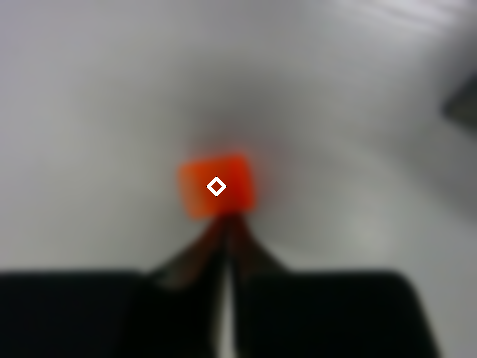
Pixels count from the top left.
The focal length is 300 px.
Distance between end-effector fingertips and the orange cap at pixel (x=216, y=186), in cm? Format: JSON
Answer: {"answer_cm": 2.2}
